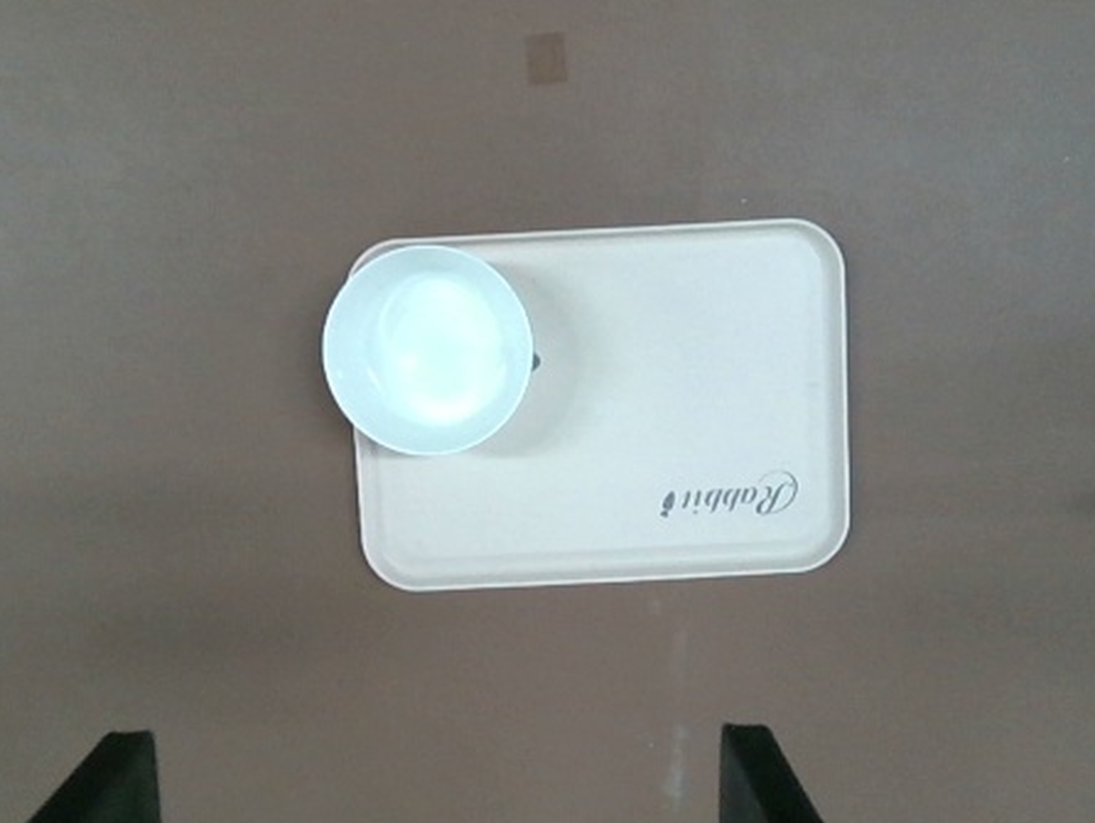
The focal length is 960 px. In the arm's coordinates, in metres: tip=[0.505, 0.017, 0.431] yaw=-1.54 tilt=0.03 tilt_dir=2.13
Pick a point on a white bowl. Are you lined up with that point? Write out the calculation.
White bowl: pixel (425, 347)
Where the gripper would land: (506, 424)
Gap right in the picture ~ -0.049 m
Gap up in the picture ~ 0.044 m
Picture right, in the arm's axes = (cos(yaw), sin(yaw)) = (cos(-1.54), sin(-1.54)) = (0.031, -1.000)
Picture up, in the arm's axes = (-sin(yaw), cos(yaw)) = (1.000, 0.031)
Move = gap right * picture right + gap up * picture up = -0.049 * (0.031, -1.000) + 0.044 * (1.000, 0.031) = (0.042, 0.050) m
Target = tip + move = (0.505, 0.017) + (0.042, 0.050) = (0.547, 0.067) m
Distance to move = sqrt(0.042**2 + 0.050**2) = 0.065 m
Lined up (within 0.02 m)? 0.065 >= 0.02, so no
